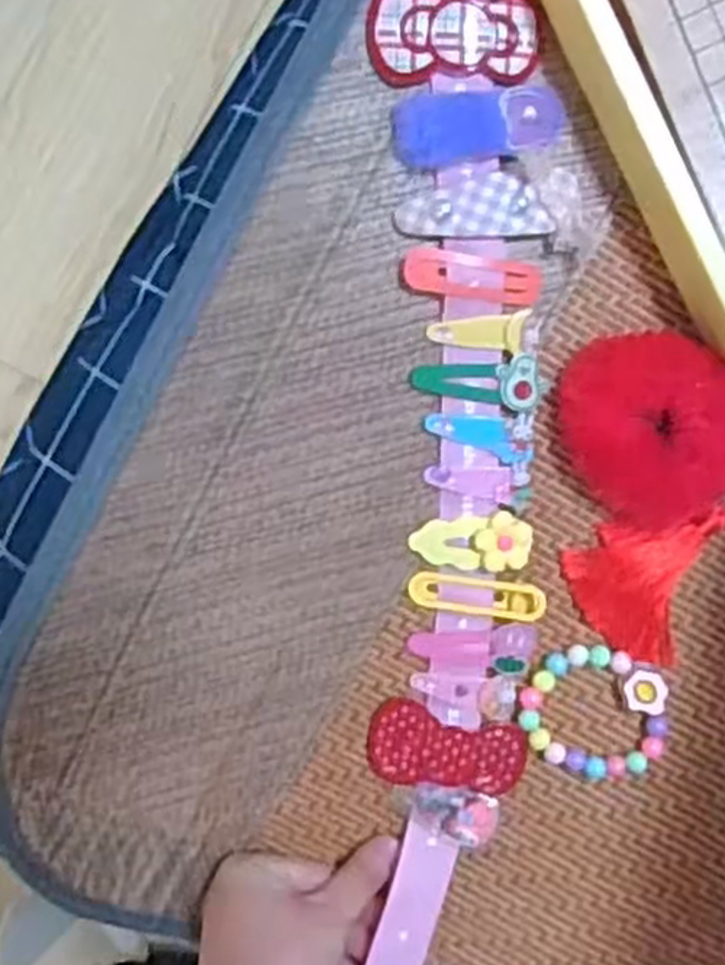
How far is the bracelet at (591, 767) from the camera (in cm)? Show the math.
Opposite edges: (515, 713), (668, 713)
Actual size ≈ 6.6 cm
Size in the image = 668 - 515 = 153 px
Focal length ≈ 1010 px
Depth = focal length · actual size / size in the image = 1010 · 6.6 / 153 = 43.6 cm
